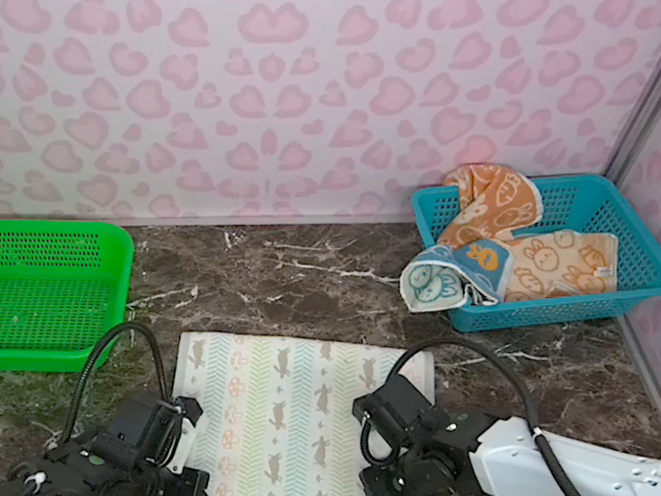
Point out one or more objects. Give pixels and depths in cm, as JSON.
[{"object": "blue patterned towel", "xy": [439, 277], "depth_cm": 100.0}, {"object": "orange patterned towel", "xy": [486, 207], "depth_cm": 111.7}, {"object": "teal plastic basket", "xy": [601, 202], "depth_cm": 115.2}]
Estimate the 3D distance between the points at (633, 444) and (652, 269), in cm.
27.6
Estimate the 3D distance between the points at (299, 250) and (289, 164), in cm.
15.2
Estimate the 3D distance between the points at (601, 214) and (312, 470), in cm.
67.7
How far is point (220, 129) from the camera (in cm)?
112.0
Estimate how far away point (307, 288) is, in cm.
113.4
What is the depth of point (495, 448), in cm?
60.2
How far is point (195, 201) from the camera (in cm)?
123.5
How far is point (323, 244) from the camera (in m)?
1.195
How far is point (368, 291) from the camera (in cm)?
113.0
